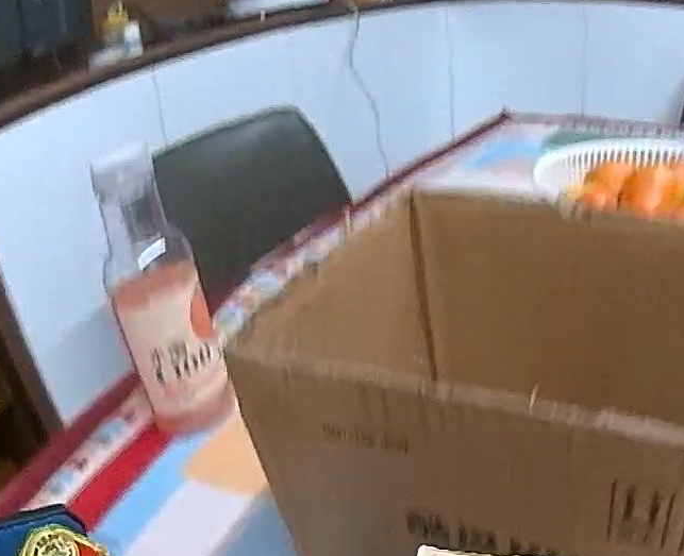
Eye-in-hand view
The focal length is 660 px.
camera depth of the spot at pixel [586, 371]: 12.3 inches.
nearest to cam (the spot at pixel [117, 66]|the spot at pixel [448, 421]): The spot at pixel [448, 421].
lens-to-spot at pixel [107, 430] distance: 18.7 inches.
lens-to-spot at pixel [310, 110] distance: 60.4 inches.
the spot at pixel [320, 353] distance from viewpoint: 10.9 inches.
